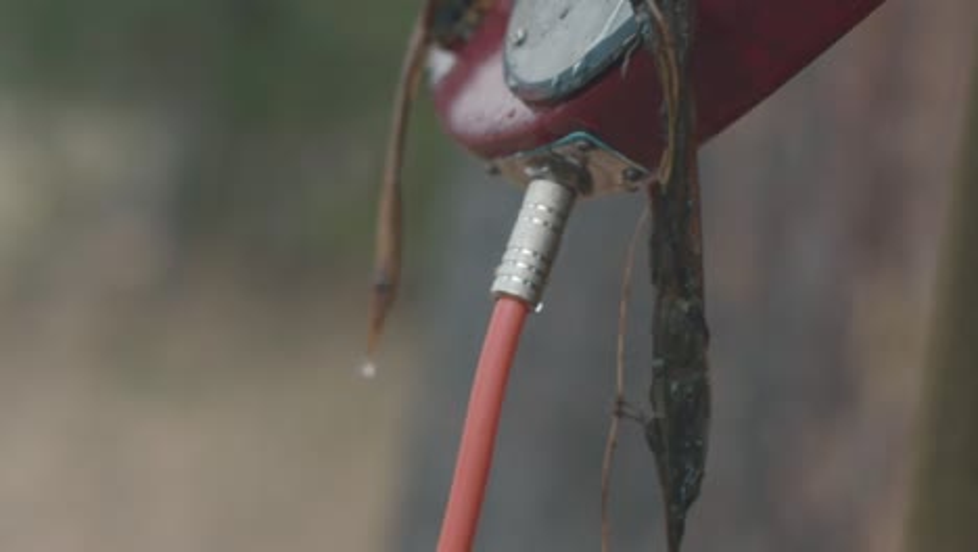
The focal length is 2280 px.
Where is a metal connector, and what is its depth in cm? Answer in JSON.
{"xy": [533, 241], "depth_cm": 75.4}
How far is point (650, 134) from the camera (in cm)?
75.4
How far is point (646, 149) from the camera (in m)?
0.756
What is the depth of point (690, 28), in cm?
72.4
